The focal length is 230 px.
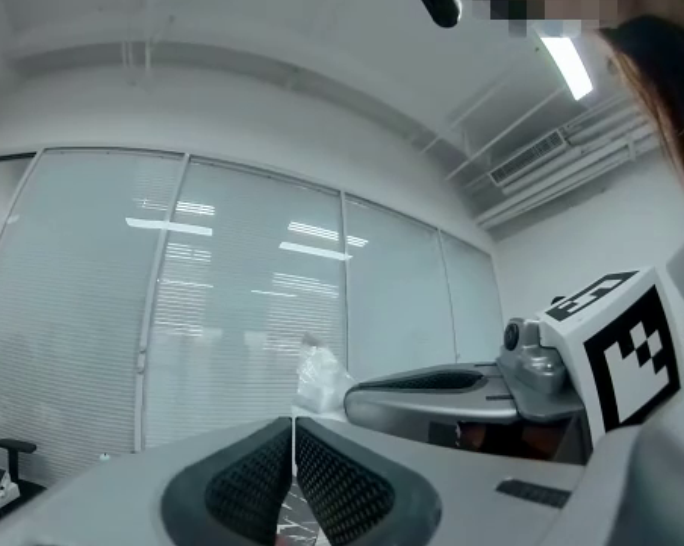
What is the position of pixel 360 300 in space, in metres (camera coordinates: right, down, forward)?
(0.121, 0.169, 1.439)

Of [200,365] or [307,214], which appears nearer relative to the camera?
[200,365]

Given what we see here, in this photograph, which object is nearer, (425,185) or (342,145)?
(342,145)

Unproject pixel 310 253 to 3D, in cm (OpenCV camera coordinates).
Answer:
(-18.3, -12.1, 137.4)

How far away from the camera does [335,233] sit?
1522 mm

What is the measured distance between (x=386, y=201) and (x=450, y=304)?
0.997m

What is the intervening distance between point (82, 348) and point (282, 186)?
145.8cm

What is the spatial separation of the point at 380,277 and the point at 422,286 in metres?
0.425

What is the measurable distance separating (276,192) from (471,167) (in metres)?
2.457

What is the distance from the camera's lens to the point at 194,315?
3.018 feet

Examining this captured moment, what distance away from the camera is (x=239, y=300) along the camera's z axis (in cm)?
106.2

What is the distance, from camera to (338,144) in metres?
1.876

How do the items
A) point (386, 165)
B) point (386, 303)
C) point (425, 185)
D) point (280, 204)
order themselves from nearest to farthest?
point (280, 204) < point (386, 303) < point (386, 165) < point (425, 185)

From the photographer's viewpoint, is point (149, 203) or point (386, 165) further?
point (386, 165)

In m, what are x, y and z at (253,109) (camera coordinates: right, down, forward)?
(-0.635, -1.338, 1.572)

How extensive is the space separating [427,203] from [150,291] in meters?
2.339

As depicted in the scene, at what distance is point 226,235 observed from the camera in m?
1.139

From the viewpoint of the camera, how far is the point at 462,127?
2190 mm

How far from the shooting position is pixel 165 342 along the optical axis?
0.806 m

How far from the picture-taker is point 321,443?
0.073 meters

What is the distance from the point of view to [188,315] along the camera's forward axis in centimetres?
90.5

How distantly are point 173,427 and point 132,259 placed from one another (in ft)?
2.785

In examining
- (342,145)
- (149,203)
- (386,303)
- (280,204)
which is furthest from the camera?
(342,145)
